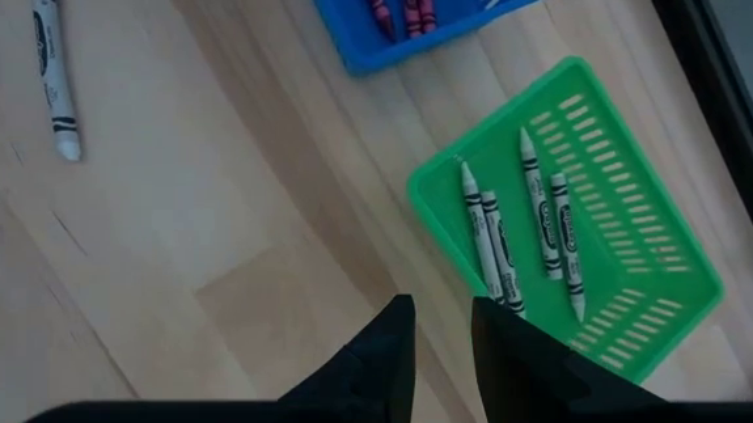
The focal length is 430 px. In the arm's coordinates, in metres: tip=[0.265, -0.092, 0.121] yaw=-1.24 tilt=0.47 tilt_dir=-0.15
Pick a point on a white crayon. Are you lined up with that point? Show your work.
White crayon: pixel (50, 71)
Where the gripper would land: (371, 283)
Gap right in the image: about -0.152 m
Gap up in the image: about 0.100 m
Image right, in the arm's axes = (cos(yaw), sin(yaw)) = (cos(-1.24), sin(-1.24)) = (0.325, -0.946)
Image up, in the arm's axes = (-sin(yaw), cos(yaw)) = (0.946, 0.325)
Move = gap right * image right + gap up * image up = -0.152 * (0.325, -0.946) + 0.100 * (0.946, 0.325) = (0.045, 0.176) m
Target = tip + move = (0.265, -0.092) + (0.045, 0.176) = (0.310, 0.084) m
Length of the move = sqrt(0.045^2 + 0.176^2) = 0.182 m
Lined up (within 0.02 m)? 0.182 >= 0.02, so no
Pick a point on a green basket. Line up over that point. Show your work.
Green basket: pixel (652, 282)
Where the gripper would land: (371, 283)
Gap right in the image: about 0.165 m
Gap up in the image: about 0.000 m
Image right, in the arm's axes = (cos(yaw), sin(yaw)) = (cos(-1.24), sin(-1.24)) = (0.325, -0.946)
Image up, in the arm's axes = (-sin(yaw), cos(yaw)) = (0.946, 0.325)
Move = gap right * image right + gap up * image up = 0.165 * (0.325, -0.946) + 0.000 * (0.946, 0.325) = (0.054, -0.156) m
Target = tip + move = (0.265, -0.092) + (0.054, -0.156) = (0.319, -0.248) m
Length of the move = sqrt(0.054^2 + (-0.156)^2) = 0.165 m
Lined up to begin with (within 0.02 m)? 0.165 >= 0.02, so no
